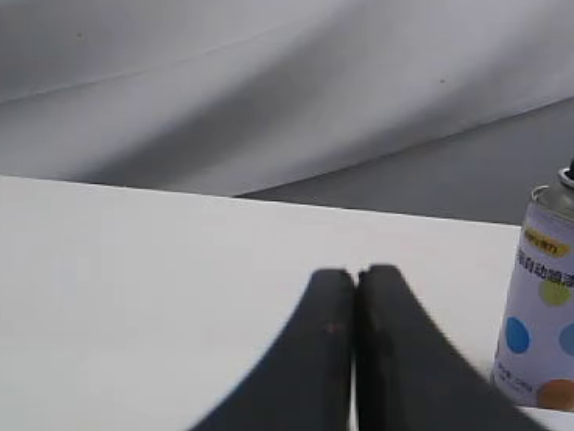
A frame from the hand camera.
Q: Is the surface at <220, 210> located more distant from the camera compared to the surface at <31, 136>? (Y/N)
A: N.
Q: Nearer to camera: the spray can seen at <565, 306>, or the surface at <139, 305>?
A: spray can seen at <565, 306>
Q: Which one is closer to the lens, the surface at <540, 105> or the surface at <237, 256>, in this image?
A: surface at <237, 256>
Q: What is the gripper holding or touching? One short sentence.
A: The gripper doesn't appear to be holding anything.
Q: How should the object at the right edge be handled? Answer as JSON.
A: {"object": "spray can", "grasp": "around the sides of the body", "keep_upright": true, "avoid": ["pressing the top", "squeezing hard", "puncturing", "heat"]}
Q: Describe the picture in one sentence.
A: Dark gripper fingers reach over a white surface, with a light-coloured spray can with colourful dots partly in view on the right and a grey cloth-like backdrop behind.
